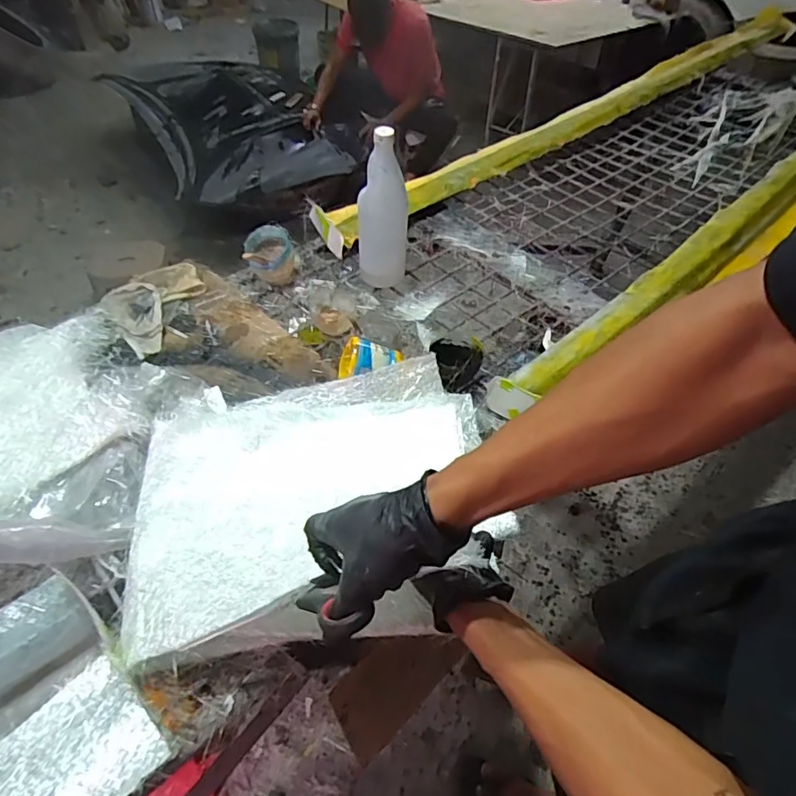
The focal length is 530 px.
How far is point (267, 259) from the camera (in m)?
0.884
